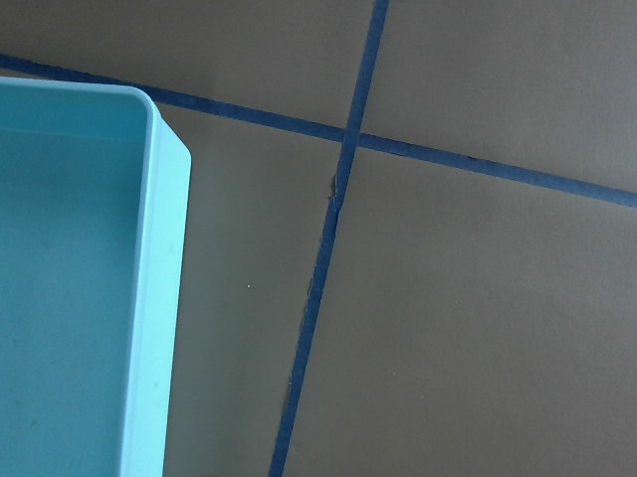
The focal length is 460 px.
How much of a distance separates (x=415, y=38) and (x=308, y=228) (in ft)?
0.52

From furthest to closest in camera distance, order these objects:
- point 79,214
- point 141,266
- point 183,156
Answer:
point 79,214 → point 183,156 → point 141,266

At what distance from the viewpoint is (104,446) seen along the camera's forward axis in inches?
13.00

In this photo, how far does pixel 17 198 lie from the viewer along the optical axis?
1.080ft

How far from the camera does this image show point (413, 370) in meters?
0.34

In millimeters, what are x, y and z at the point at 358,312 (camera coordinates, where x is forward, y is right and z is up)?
(336, 28, -55)

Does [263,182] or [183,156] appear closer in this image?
[183,156]

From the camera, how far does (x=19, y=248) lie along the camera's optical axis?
1.080 ft

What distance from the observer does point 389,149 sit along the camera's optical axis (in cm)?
33.5

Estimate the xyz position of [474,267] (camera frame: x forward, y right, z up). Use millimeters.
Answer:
(336, 113, -23)

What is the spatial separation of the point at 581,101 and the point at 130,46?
1.085ft

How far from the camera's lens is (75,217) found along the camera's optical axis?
32.9 centimetres

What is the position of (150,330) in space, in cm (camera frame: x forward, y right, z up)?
(26.3, -9.7, -5.4)

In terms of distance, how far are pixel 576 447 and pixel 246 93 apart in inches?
13.98

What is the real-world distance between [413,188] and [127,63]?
0.23 m

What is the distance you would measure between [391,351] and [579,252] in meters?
0.15

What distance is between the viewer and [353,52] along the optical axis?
0.33 metres

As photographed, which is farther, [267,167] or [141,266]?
[267,167]

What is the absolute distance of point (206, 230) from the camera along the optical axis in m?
0.33

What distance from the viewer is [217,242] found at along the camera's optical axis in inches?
13.17

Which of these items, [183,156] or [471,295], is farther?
[471,295]

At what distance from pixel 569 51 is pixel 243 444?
374mm

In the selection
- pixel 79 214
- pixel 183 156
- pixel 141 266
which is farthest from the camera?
pixel 79 214
